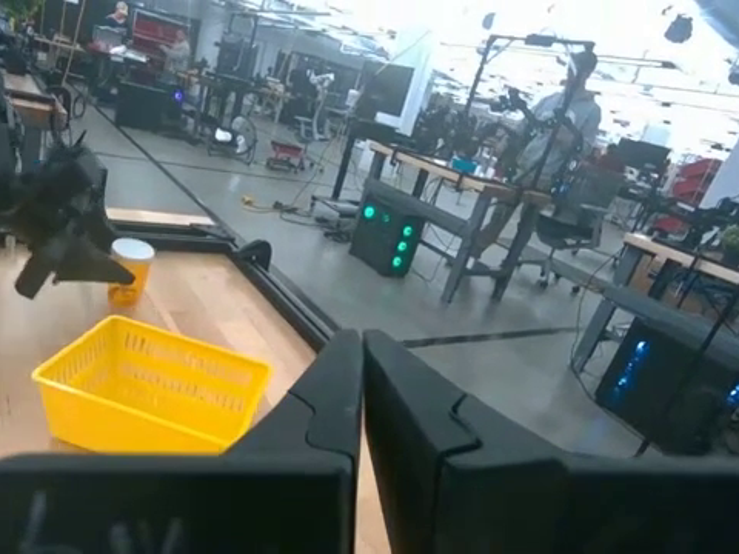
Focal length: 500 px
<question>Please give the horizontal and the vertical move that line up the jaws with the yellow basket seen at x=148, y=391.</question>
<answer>left by 15 cm, then down by 19 cm</answer>
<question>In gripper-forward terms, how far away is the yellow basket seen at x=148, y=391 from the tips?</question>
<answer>28 cm</answer>
